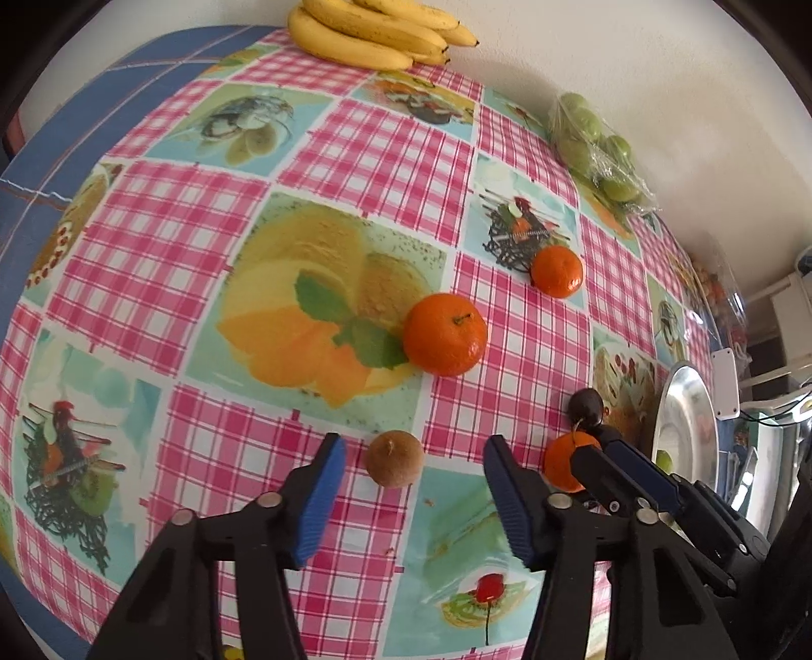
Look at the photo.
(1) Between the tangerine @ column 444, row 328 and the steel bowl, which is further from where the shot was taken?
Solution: That would be the steel bowl.
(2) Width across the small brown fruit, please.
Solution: Close to 2.5cm.
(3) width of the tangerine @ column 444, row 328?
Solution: Maybe 3.9cm.
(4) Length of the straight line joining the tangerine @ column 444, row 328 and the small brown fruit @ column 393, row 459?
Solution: It's about 5.9cm.
